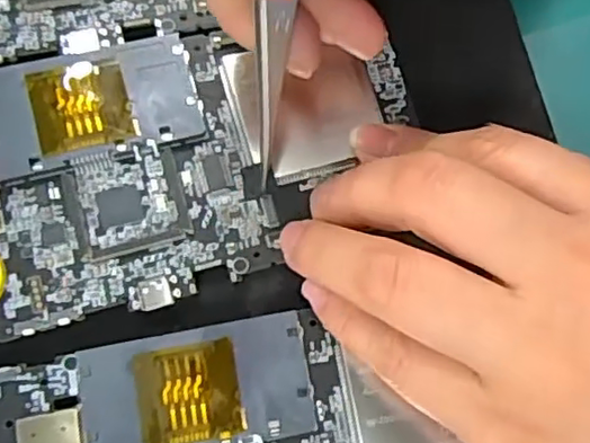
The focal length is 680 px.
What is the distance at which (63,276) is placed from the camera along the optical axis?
0.19 metres

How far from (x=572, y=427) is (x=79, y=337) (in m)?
0.13

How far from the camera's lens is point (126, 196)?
198mm

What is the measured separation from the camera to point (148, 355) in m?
0.18

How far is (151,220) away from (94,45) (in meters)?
0.06

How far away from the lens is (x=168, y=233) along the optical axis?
0.19 m

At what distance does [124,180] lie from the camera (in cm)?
19.9

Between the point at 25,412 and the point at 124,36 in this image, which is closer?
the point at 25,412

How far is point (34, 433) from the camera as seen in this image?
0.18 meters

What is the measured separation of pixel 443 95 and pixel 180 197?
0.281 feet

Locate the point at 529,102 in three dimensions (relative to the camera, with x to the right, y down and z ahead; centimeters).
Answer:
(7.6, -3.9, 21.1)

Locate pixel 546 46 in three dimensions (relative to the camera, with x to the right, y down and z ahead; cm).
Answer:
(8.7, -6.0, 22.4)

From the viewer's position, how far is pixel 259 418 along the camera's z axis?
0.18 metres

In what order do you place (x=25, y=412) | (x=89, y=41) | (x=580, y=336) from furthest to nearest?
(x=89, y=41) → (x=25, y=412) → (x=580, y=336)

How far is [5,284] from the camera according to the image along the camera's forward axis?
190 mm

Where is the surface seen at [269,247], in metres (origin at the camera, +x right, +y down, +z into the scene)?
(-0.006, 0.007, 0.196)

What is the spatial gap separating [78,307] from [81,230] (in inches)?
0.82

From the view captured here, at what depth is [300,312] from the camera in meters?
0.19

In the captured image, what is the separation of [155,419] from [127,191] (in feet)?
0.21

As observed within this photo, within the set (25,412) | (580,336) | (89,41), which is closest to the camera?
(580,336)

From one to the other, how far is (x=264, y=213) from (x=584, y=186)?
9.0 centimetres

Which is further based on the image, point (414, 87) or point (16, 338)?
point (414, 87)

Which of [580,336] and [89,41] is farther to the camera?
[89,41]
